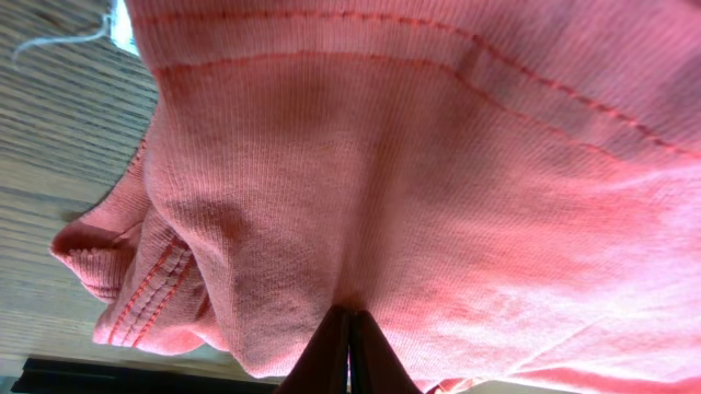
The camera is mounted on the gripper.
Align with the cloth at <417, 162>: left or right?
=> right
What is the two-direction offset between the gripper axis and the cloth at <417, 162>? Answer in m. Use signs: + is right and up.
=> [0.02, 0.04]
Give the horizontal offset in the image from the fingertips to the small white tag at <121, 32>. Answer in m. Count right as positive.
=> -0.04
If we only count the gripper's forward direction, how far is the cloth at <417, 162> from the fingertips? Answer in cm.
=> 1
